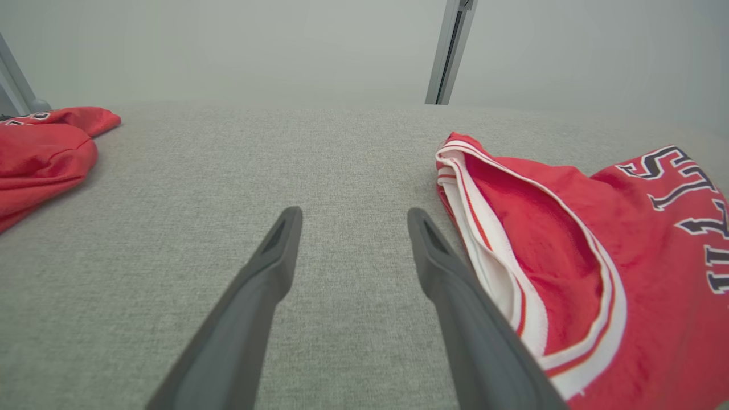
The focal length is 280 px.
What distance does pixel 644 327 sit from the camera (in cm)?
12.9

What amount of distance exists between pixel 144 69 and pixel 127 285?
0.688 metres

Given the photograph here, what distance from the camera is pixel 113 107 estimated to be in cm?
35.2

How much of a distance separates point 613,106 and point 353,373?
3.269ft

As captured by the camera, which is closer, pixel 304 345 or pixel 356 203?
pixel 304 345

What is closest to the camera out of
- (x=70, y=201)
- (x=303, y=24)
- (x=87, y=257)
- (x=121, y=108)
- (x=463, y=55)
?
(x=87, y=257)

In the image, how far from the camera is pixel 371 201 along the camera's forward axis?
21.7 centimetres

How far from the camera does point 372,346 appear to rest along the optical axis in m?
0.139

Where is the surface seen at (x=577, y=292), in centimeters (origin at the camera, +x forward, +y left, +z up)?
(13.8, -10.8, -4.9)

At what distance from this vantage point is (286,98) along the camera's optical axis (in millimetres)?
690

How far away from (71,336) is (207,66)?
655 mm

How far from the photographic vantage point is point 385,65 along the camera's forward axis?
25.91 inches

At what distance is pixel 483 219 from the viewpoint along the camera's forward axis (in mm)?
180

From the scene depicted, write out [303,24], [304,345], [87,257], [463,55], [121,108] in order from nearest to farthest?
[304,345], [87,257], [121,108], [303,24], [463,55]

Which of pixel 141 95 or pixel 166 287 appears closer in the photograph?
pixel 166 287

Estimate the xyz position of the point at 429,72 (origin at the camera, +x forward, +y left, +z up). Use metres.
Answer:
(0.675, -0.160, 0.302)

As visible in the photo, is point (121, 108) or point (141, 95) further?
point (141, 95)

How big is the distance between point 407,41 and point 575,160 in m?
0.483

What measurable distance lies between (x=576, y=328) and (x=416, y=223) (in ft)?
0.334

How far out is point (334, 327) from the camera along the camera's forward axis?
14.5 cm

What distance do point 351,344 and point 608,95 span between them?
96.3 cm

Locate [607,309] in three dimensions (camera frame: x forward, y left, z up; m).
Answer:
(0.130, -0.118, -0.055)

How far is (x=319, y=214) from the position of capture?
204 millimetres
